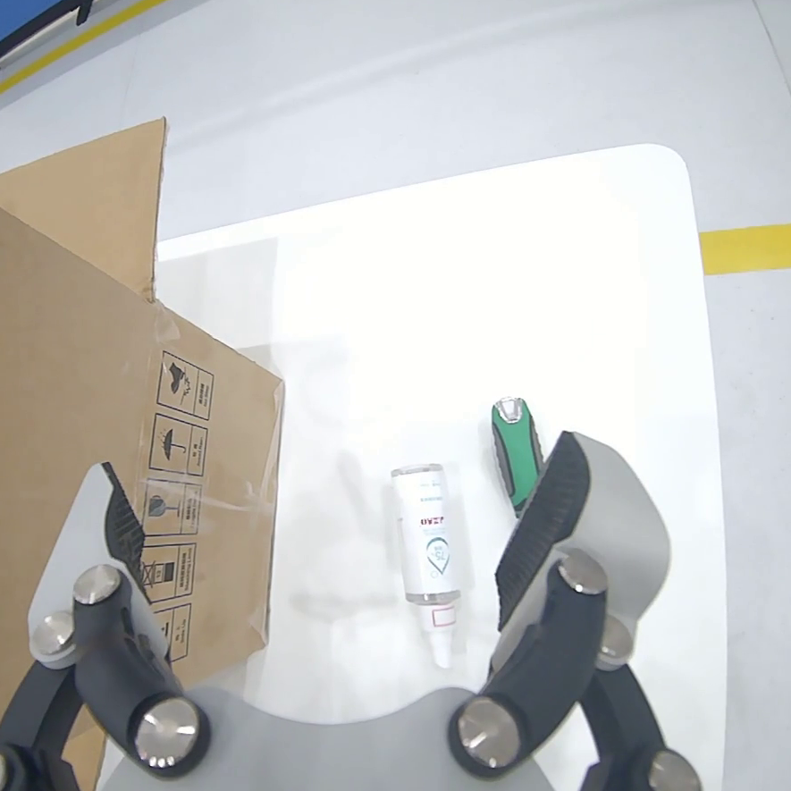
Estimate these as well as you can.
Question: If air were blown at the brown cardboard box at (19, 368) from the outside inward toward the photo's middle, which way would the brown cardboard box at (19, 368) be pushed, right or left?
Answer: right

Question: Hooking the brown cardboard box at (19, 368) and towing it rightward across the picture would take it which way, toward the centre or away from the centre?
Answer: toward the centre

